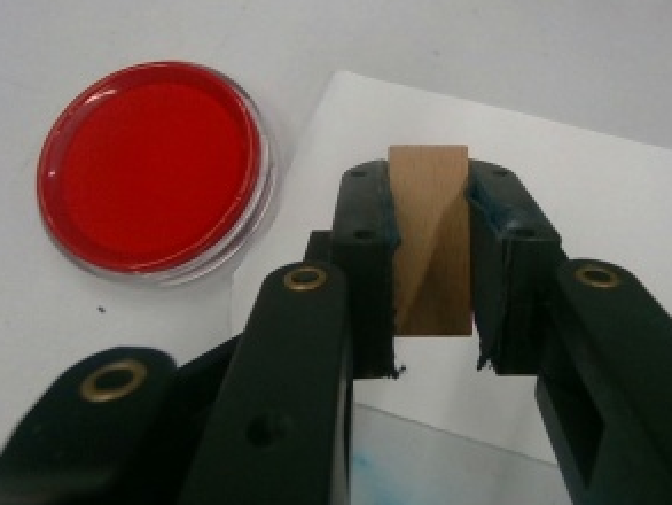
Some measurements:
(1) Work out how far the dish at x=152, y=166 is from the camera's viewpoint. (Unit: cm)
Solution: about 16.6 centimetres
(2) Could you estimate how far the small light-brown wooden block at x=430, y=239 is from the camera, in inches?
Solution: about 4.0 inches
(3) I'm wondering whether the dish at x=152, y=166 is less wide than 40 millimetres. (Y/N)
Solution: N
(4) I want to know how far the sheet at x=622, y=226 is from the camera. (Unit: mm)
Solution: about 164 millimetres
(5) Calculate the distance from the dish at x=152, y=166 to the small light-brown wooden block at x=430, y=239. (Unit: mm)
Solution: about 113 millimetres
